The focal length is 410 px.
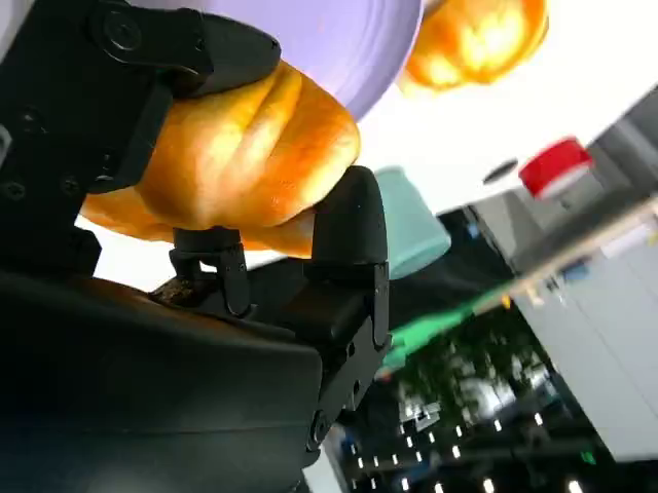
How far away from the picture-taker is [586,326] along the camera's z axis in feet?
6.839

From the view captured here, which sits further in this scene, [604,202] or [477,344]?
[477,344]

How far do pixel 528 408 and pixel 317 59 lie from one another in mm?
4265

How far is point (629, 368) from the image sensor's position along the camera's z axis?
197.9 centimetres

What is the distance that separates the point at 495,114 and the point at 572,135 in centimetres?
23.8

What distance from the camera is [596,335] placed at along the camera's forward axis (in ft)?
6.763

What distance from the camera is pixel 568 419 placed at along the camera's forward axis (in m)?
3.543

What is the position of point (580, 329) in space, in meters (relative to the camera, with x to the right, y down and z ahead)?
(1.335, 0.421, 2.122)

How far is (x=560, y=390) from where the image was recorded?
11.436 feet

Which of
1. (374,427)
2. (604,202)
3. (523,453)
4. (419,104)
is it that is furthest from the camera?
(523,453)

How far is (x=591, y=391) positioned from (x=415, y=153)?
239.3cm

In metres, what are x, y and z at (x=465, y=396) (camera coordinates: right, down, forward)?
(1.346, 1.455, 3.965)

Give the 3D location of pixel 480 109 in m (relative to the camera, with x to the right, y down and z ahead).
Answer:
(0.148, -0.138, 0.392)

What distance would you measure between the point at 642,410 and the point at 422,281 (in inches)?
73.45

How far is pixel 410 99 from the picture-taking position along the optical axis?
289 mm

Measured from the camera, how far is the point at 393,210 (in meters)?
0.401

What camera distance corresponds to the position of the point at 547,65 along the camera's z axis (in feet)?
1.222

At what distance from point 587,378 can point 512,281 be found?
1613 millimetres

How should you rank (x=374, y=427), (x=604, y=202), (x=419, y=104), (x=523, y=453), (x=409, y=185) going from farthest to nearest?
(x=523, y=453)
(x=374, y=427)
(x=604, y=202)
(x=409, y=185)
(x=419, y=104)

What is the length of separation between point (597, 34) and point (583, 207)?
1632 mm

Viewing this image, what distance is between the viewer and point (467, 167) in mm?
512

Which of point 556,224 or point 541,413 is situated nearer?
point 556,224

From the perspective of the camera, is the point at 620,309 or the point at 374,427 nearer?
the point at 620,309
